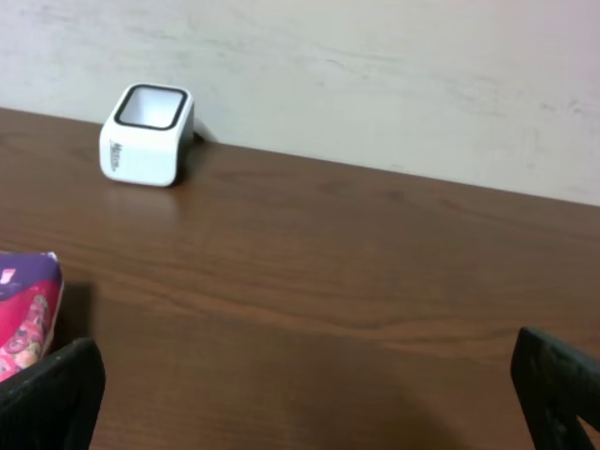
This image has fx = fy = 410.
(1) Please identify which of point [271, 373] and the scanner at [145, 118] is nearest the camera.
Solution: point [271, 373]
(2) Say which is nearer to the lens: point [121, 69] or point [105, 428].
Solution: point [105, 428]
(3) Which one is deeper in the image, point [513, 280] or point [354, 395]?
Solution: point [513, 280]
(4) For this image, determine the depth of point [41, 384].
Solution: 7.1 cm
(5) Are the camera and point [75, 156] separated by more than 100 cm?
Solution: no
